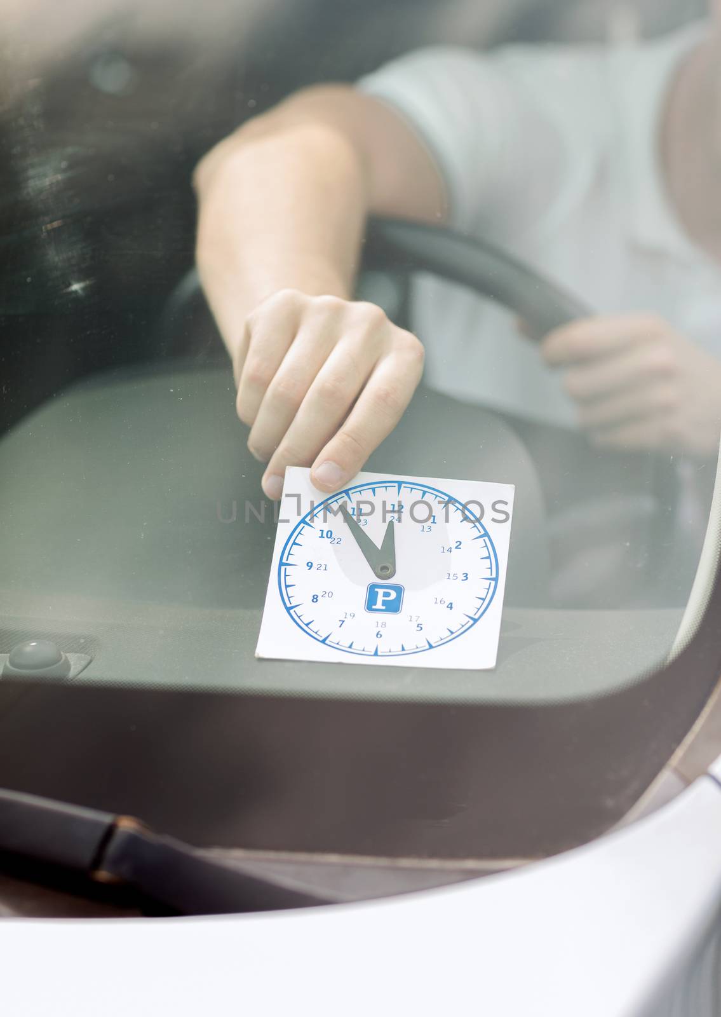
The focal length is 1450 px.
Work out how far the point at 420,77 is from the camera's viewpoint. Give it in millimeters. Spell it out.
Eight hundred eighty-six millimetres
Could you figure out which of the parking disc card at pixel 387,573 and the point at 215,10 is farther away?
The point at 215,10
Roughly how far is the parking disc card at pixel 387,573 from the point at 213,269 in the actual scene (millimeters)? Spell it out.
Two hundred thirteen millimetres
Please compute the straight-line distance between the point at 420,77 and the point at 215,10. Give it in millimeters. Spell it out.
One hundred thirty millimetres
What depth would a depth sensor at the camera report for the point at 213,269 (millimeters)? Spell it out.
Eight hundred twenty-seven millimetres
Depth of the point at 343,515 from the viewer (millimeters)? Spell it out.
Seven hundred forty-nine millimetres
